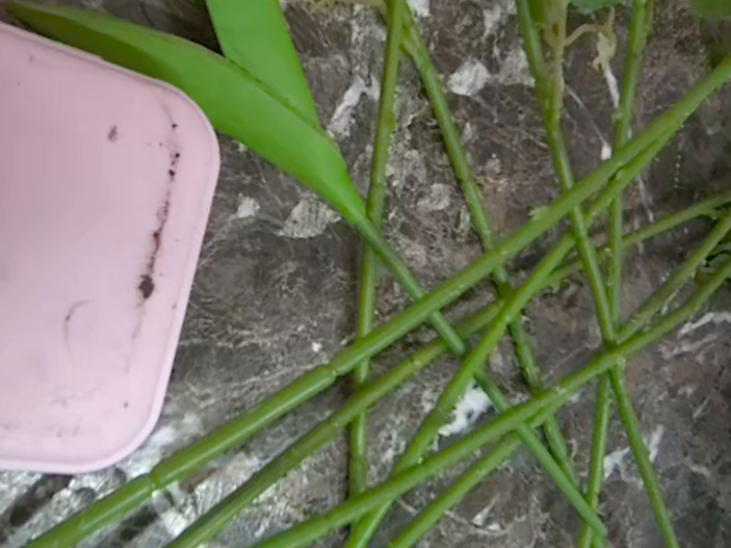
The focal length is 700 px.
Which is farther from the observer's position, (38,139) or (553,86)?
(553,86)

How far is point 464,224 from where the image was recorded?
256 millimetres

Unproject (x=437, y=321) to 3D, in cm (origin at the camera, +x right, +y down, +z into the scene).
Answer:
(2.2, 1.4, 23.9)

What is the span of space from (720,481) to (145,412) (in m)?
0.31

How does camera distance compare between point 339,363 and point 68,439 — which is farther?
point 339,363

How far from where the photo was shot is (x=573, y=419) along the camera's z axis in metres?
0.31

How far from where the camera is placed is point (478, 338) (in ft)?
0.83

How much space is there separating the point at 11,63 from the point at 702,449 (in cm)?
34.7

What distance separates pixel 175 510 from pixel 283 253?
0.256 ft

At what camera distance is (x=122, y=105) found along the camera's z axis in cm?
15.5

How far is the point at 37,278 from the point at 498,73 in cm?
17.4

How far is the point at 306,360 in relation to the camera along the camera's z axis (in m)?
0.23

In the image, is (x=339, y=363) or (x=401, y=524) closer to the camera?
(x=339, y=363)

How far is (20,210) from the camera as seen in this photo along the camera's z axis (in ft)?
0.48

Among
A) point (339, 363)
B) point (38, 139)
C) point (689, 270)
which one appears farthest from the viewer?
point (689, 270)

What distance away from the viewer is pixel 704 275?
33.0 centimetres

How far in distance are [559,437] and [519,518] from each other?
0.04m

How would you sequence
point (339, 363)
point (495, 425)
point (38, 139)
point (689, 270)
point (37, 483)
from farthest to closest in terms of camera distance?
point (689, 270) → point (495, 425) → point (339, 363) → point (37, 483) → point (38, 139)

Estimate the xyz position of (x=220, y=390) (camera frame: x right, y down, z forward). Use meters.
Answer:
(-0.045, 0.032, 0.212)

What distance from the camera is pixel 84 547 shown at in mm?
195

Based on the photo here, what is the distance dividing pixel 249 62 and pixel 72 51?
5.0cm

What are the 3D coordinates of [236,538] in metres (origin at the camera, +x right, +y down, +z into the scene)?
(-0.042, 0.076, 0.223)

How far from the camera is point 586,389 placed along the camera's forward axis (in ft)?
1.01
